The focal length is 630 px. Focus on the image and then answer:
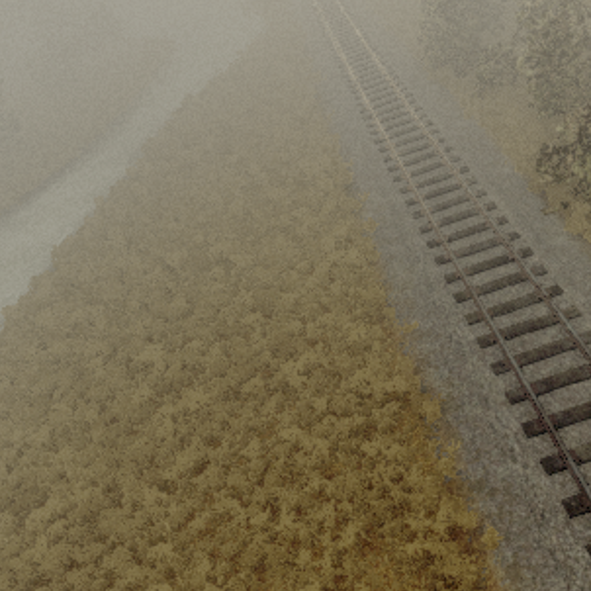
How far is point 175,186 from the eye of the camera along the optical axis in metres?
30.5

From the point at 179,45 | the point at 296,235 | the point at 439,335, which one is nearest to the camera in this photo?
the point at 439,335

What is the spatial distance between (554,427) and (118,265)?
1903cm

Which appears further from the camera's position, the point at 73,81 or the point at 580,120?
the point at 73,81

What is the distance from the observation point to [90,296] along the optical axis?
24.9 meters

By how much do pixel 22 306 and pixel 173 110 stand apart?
21.8m

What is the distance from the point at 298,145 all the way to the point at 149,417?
16507mm

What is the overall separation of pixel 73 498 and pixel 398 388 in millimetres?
8555

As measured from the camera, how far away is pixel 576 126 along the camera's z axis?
18037mm

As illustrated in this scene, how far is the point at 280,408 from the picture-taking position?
54.0ft

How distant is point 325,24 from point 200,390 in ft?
114

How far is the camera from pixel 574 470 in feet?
35.7

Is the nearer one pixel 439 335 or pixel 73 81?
pixel 439 335

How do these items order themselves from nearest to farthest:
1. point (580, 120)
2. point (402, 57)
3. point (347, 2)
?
point (580, 120)
point (402, 57)
point (347, 2)

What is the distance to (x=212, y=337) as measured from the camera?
19.8 metres

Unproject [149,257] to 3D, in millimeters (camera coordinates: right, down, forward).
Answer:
(-5601, -1379, 25633)

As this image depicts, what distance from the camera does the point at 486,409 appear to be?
1321cm

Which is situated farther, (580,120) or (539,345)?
(580,120)
